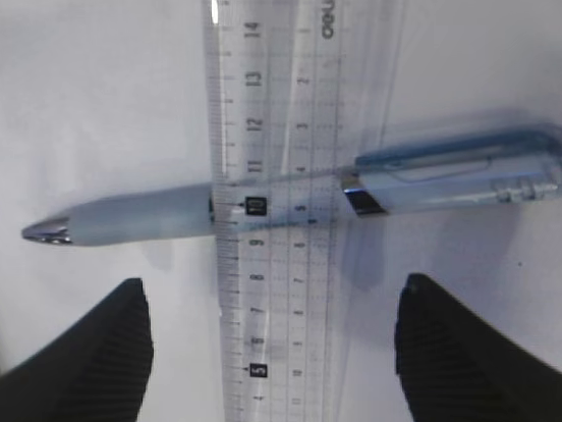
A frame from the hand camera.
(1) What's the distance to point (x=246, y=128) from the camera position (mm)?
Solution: 116mm
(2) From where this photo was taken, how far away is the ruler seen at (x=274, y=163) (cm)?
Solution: 12.0cm
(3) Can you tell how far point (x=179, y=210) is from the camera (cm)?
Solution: 12.6cm
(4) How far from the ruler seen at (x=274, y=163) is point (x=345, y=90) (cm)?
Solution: 2.4cm
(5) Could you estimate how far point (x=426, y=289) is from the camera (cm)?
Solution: 10.9cm
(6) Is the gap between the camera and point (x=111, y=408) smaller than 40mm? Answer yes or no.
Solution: No
